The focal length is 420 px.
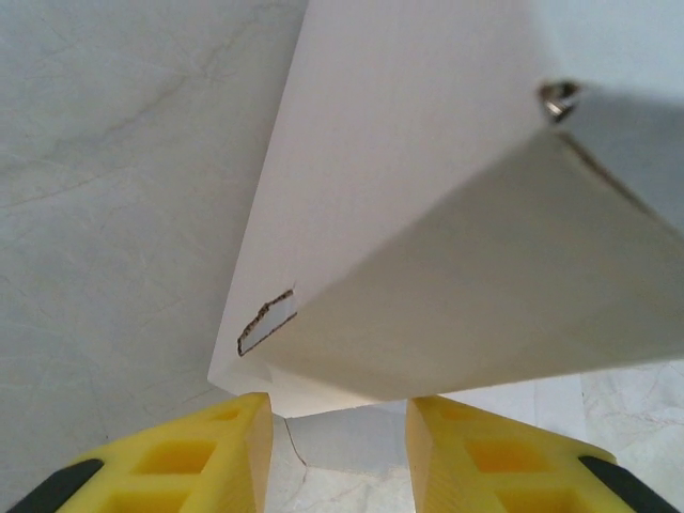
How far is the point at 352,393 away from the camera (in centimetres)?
10.1

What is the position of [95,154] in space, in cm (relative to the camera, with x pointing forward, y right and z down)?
(15.9, -9.2, -4.0)

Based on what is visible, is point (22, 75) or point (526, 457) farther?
point (22, 75)

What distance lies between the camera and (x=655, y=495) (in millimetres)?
55

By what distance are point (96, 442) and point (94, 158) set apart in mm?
102

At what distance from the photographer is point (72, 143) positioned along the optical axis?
15.7 cm

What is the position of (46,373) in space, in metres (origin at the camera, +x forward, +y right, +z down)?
(0.132, -0.092, 0.037)

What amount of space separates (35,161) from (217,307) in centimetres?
8.3

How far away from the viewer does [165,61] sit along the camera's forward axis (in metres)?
0.185

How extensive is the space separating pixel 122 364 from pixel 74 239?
0.156ft

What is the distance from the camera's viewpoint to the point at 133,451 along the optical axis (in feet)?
0.217

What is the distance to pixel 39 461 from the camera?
124mm

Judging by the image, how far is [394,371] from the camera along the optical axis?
0.081m

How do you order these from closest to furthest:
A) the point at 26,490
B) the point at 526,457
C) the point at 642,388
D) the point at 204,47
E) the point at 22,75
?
1. the point at 526,457
2. the point at 26,490
3. the point at 22,75
4. the point at 204,47
5. the point at 642,388

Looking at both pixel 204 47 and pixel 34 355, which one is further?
pixel 204 47

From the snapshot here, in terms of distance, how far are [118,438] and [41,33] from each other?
0.518ft

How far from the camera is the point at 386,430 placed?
0.175m

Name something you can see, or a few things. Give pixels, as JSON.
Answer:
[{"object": "small torn notch", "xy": [265, 321]}, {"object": "box", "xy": [428, 214]}]
